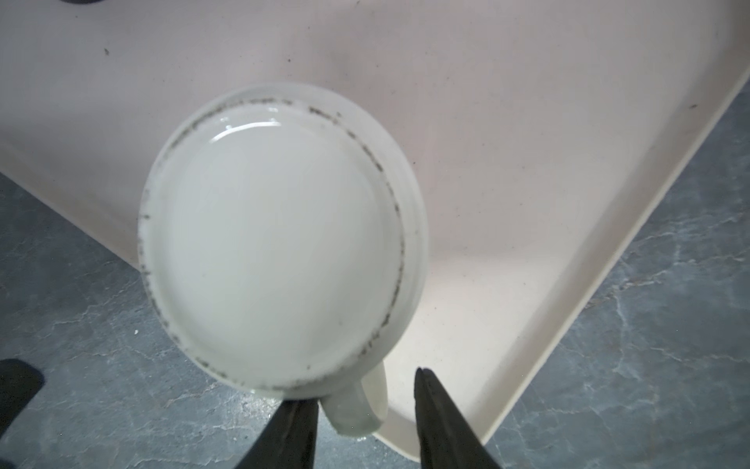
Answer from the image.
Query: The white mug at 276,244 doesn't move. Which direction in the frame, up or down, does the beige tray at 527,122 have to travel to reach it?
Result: down
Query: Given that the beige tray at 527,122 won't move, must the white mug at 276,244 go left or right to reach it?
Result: right
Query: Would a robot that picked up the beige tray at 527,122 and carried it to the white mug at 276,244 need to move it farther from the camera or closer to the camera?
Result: closer
